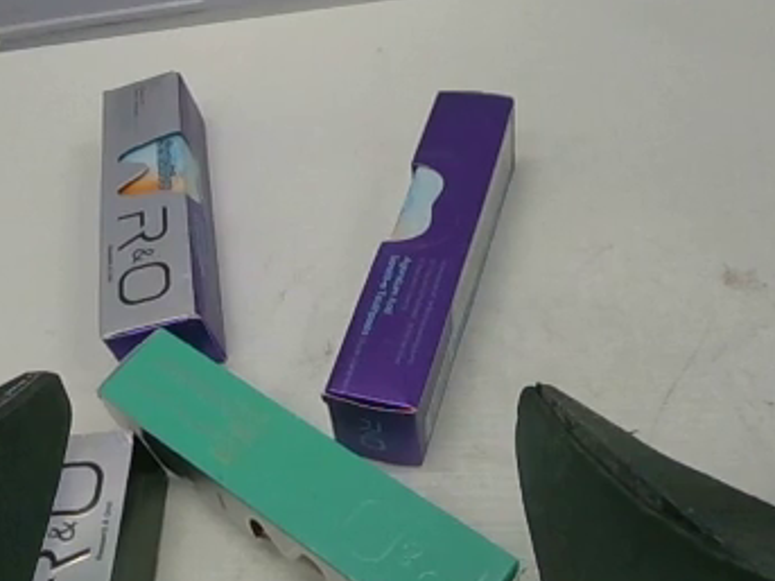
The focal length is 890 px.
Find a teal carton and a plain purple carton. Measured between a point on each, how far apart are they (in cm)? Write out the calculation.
Teal carton: pixel (421, 573), depth ≈ 30.1 cm
Plain purple carton: pixel (401, 344), depth ≈ 36.2 cm
Difference in the image plane ≈ 7.4 cm
Depth difference = 36.2 − 30.1 = 6.1 cm
Total distance = √(difference in the image plane² + depth difference²) = √(7.4² + 6.1²) = 9.6 cm
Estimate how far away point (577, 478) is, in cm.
11.5
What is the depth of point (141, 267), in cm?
42.8
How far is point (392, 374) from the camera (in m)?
0.355
